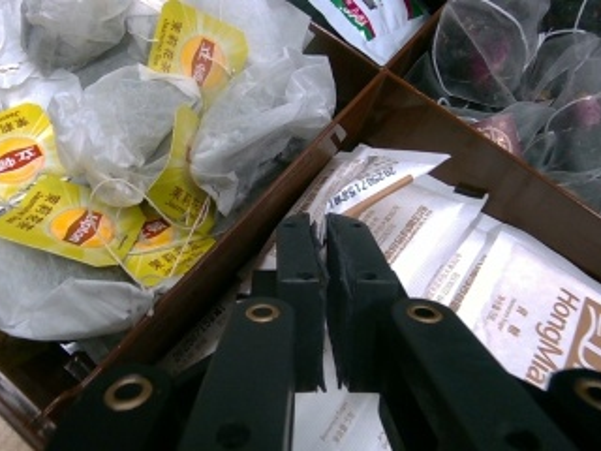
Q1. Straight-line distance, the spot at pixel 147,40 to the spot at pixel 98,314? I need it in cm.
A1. About 9.3 cm

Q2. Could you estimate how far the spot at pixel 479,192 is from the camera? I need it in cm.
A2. About 13.9 cm

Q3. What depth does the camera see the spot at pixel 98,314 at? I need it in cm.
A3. About 8.5 cm

